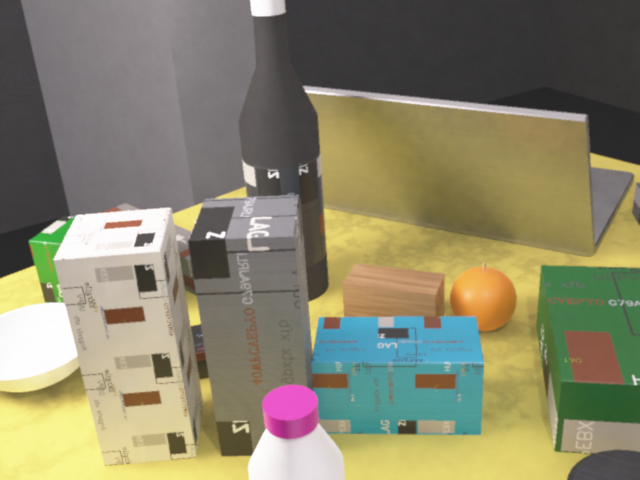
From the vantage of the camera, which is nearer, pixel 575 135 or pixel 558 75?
pixel 575 135

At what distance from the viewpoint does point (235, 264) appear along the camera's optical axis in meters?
0.521

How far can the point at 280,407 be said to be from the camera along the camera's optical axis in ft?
1.378

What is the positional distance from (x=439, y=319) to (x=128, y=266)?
0.826 ft

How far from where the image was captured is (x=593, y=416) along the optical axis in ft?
1.843

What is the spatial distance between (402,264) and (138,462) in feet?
1.221

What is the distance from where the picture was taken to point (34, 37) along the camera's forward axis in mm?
2030

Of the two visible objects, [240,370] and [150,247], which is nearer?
[150,247]

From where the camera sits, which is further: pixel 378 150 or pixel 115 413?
pixel 378 150

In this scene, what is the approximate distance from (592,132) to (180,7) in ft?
8.451

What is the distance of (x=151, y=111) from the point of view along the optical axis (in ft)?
5.495

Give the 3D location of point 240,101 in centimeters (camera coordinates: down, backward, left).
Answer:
(-29.7, -167.0, 17.1)

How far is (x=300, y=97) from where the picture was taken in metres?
0.717

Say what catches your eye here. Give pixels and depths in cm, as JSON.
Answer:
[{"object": "bowl", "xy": [35, 347], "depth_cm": 74.3}, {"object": "bottle", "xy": [284, 137], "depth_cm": 71.1}]

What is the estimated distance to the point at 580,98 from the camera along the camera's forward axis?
13.251 ft

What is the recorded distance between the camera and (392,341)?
1.976 ft

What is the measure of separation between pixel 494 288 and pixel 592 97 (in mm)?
3618

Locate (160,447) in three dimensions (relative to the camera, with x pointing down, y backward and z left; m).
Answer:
(0.158, -0.593, 0.122)
